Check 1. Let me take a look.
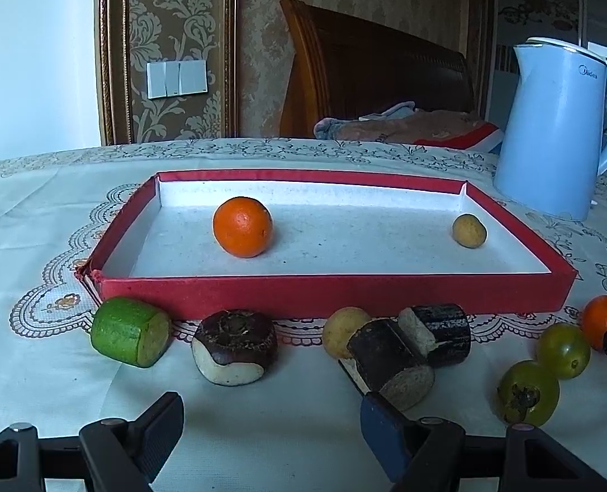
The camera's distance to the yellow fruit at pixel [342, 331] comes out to 0.20 metres.
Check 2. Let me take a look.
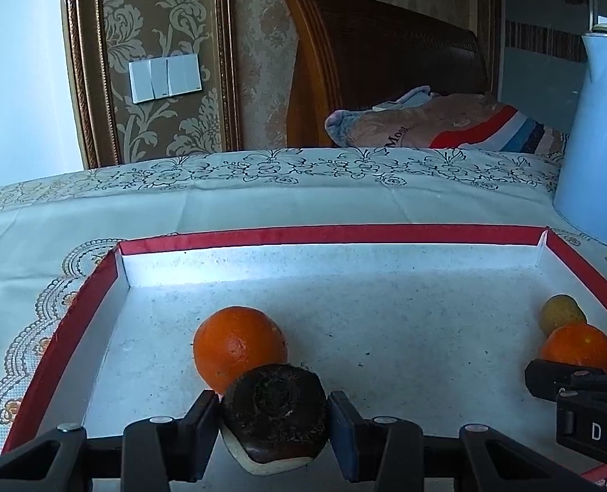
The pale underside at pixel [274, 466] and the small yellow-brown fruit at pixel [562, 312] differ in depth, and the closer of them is the pale underside.
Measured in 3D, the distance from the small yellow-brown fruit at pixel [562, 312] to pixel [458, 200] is 0.23 metres.
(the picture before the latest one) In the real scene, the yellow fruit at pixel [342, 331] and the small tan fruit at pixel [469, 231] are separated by 0.19 metres, point to point.
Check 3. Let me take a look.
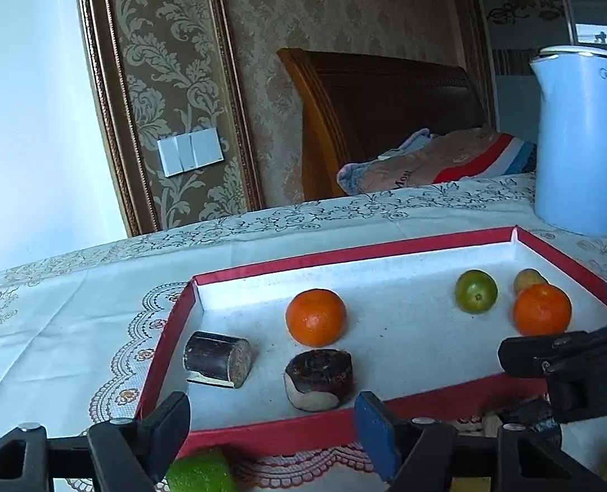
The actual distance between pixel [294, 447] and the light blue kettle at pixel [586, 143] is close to 0.47 metres.
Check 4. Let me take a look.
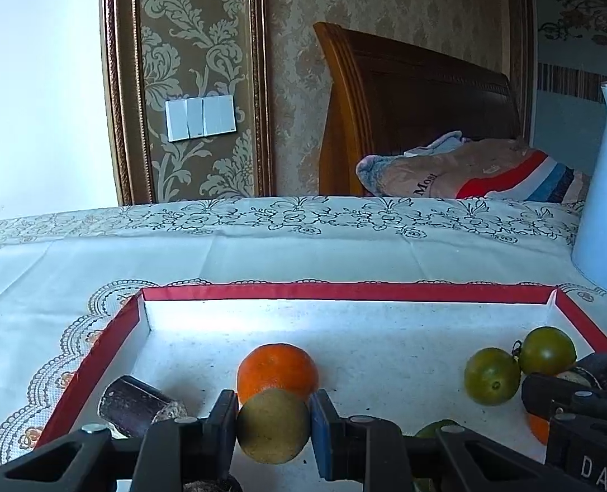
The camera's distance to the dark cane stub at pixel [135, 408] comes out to 0.17 metres.
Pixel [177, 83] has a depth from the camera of 0.81 metres.
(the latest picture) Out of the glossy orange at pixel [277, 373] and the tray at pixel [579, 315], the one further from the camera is the tray.
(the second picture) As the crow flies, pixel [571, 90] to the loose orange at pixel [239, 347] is 3.71 metres.
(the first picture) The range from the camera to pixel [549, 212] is 0.48 metres.
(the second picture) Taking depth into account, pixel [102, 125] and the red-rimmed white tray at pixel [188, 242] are 0.61 metres apart.
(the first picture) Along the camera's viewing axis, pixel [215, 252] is 0.31 metres out.
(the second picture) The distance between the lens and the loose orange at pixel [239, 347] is 0.17 metres.
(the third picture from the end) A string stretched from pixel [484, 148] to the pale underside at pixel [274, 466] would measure 1.30 metres.
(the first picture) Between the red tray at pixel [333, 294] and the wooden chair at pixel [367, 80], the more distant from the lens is the wooden chair.
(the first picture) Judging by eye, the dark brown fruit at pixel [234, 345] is 0.18 metres from the camera.
